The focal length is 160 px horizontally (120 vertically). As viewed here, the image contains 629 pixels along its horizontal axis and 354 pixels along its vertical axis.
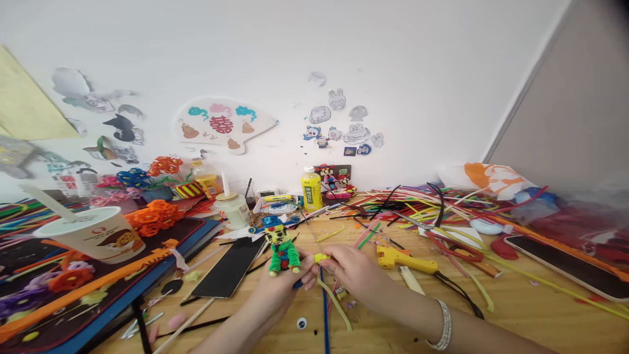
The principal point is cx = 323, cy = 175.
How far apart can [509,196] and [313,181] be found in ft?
1.753

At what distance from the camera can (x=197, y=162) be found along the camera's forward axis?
53.9 cm

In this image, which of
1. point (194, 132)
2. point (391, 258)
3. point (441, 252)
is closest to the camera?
point (391, 258)

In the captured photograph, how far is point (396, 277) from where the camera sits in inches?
12.15

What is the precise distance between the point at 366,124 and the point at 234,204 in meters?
0.517

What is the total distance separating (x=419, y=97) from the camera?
0.490m

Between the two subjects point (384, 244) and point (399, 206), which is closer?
point (384, 244)

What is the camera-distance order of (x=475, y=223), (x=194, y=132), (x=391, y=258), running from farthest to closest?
(x=194, y=132)
(x=475, y=223)
(x=391, y=258)

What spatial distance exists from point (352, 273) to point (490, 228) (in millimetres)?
451

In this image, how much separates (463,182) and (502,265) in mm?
355

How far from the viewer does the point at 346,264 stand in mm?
205

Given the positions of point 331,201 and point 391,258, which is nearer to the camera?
point 391,258

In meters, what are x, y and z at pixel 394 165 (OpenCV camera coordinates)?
(0.272, -0.052, 0.600)

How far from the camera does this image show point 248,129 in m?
0.505

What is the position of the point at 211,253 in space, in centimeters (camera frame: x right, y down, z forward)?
(-27.1, 24.9, 37.9)

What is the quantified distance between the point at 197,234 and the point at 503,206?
0.904m

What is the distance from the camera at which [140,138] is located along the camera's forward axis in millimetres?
511

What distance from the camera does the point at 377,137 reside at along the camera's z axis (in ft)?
1.799

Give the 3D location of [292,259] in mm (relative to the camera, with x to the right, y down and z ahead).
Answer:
(-42, 149, 211)

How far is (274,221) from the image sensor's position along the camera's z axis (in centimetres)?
22.7

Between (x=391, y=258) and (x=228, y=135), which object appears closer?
(x=391, y=258)

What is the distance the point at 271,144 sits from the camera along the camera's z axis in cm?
54.3

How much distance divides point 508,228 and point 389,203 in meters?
0.282
